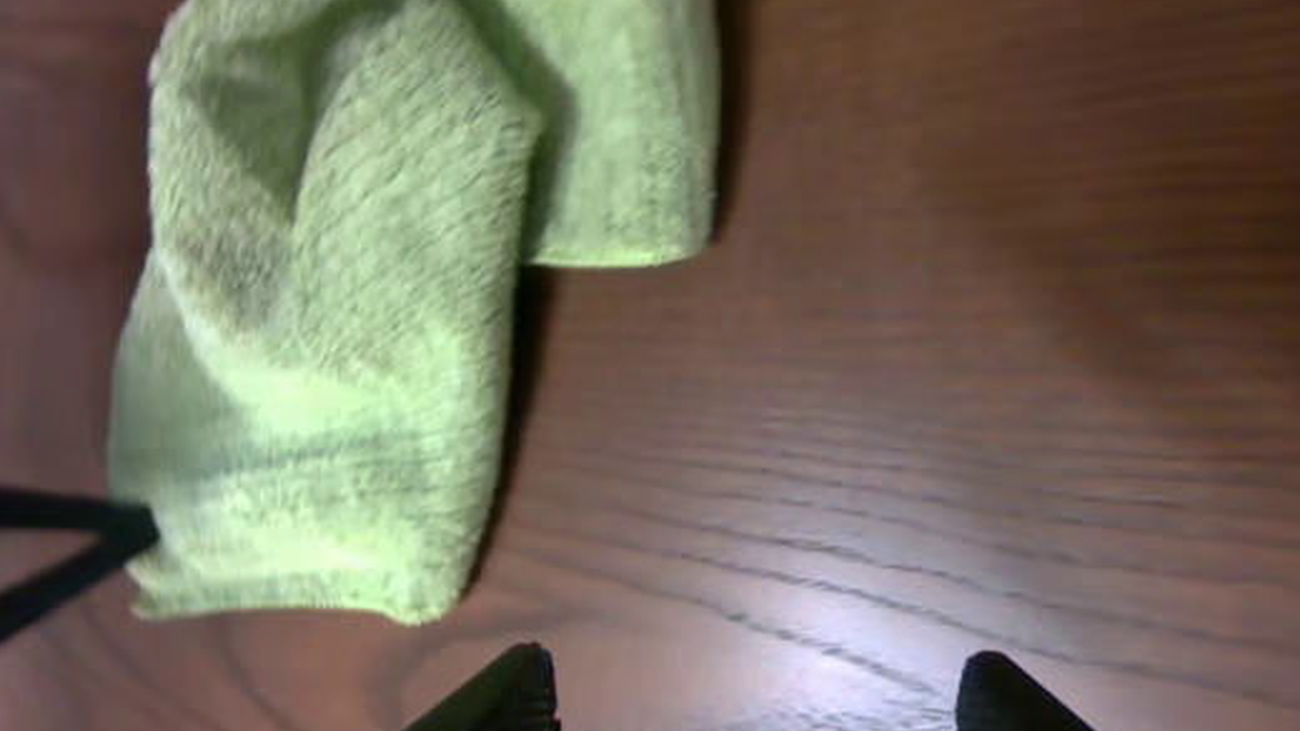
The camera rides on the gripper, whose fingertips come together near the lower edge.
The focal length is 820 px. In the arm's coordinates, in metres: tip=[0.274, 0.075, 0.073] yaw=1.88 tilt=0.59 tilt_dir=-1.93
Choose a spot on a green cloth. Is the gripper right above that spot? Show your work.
Green cloth: at (424, 128)
Going straight down, the gripper lands at: (945, 554)
Gap right in the image ≈ -0.115 m
Gap up in the image ≈ 0.093 m
Image right, in the arm's axes = (cos(yaw), sin(yaw)) = (cos(1.88), sin(1.88)) = (-0.304, 0.953)
Image up, in the arm's axes = (-sin(yaw), cos(yaw)) = (-0.953, -0.304)
Move = gap right · image right + gap up · image up = -0.115 · (-0.304, 0.953) + 0.093 · (-0.953, -0.304) = (-0.054, -0.138) m
Goal = tip + move = (0.274, 0.075) + (-0.054, -0.138) = (0.220, -0.063) m
Length of the move = √((-0.054)² + (-0.138)²) = 0.148 m
Lined up (within 0.02 m)? 0.148 ≥ 0.02, so no
